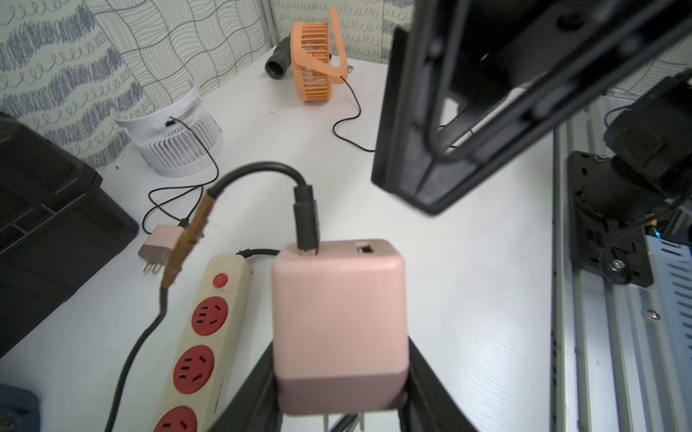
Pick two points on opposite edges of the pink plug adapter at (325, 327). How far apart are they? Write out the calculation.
True size ≈ 4.0 cm
Edge pixels: (273, 329), (406, 324)
Apparent size = √((406 − 273)² + (329 − 324)²) = 133 px
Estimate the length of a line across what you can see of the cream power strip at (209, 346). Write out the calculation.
True size ≈ 5.3 cm
Edge pixels: (181, 338), (234, 354)
Apparent size = √((234 − 181)² + (354 − 338)²) = 55 px
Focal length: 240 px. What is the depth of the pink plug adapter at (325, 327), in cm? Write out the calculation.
Distance from the camera = focal length × true size / apparent size = 240 × 4.0 / 133 = 7.2 cm
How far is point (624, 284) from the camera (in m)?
0.26
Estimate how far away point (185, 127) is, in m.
0.38
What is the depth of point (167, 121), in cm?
36.0
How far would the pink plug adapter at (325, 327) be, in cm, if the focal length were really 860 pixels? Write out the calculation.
Distance from the camera = focal length × true size / apparent size = 860 × 4.0 / 133 = 25.9 cm
